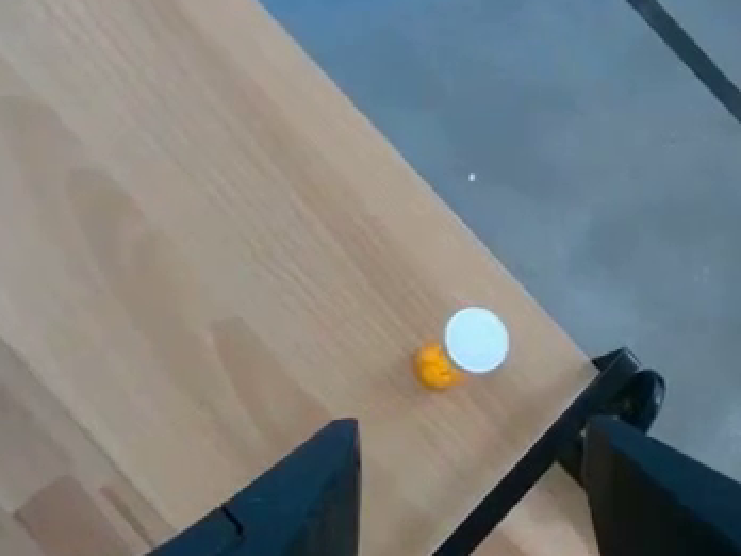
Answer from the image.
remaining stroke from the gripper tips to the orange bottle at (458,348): 15.4 centimeters
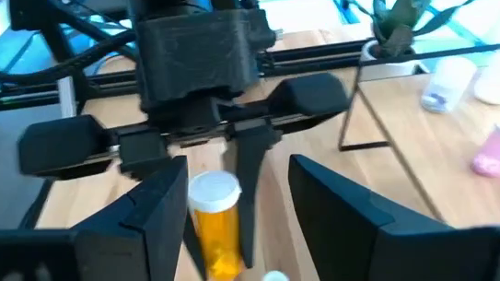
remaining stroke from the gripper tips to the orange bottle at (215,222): 3.6 centimeters
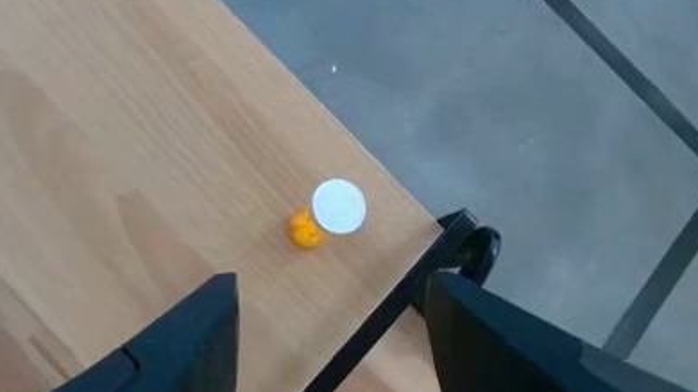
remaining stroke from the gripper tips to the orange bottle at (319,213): 15.4 centimeters
